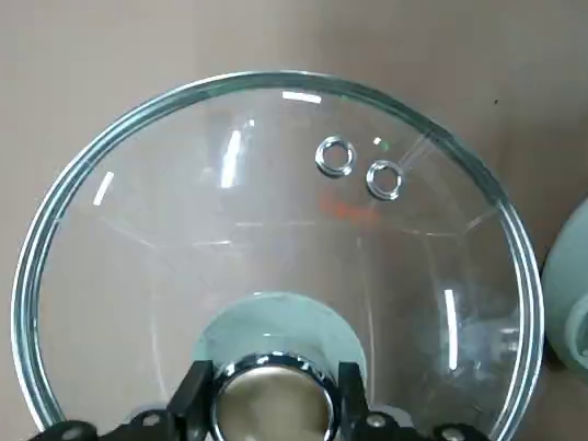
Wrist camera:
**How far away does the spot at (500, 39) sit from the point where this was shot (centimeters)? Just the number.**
35.3

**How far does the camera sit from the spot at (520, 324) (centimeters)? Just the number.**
18.9

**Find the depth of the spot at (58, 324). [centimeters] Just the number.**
21.6

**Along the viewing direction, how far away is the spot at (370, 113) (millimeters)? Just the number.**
209

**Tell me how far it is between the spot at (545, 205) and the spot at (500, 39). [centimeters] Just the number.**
15.2

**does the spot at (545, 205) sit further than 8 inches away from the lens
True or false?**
True.

